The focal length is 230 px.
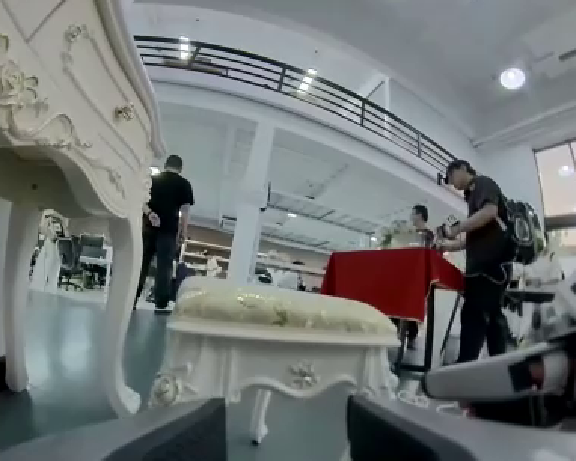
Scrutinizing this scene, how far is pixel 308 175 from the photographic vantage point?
4.11 m

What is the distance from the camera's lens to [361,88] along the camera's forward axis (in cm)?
460.5

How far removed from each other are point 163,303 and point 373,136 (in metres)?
3.36

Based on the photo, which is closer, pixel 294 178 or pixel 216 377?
pixel 216 377

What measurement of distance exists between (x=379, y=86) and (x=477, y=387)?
18.086 feet

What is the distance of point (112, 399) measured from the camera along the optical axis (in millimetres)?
370

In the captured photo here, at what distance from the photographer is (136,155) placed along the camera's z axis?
1.308ft

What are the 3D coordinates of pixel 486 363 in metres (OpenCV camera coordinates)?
(0.130, 0.077, 0.102)

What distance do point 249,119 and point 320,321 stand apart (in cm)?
290.4

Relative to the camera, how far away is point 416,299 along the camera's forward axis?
3.063ft

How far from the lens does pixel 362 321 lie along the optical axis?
0.716ft

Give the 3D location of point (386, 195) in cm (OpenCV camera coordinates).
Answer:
(181.2, -70.2, 412.5)

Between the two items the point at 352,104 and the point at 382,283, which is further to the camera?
the point at 352,104

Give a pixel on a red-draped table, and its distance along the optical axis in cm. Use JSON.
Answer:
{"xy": [392, 282], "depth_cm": 108.2}

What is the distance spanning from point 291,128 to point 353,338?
2.96 metres

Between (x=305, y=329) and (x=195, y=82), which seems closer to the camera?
(x=305, y=329)

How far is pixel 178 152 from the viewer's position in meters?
3.73

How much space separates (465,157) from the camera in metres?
4.47

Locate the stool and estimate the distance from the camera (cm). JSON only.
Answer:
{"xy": [279, 330], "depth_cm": 17.6}
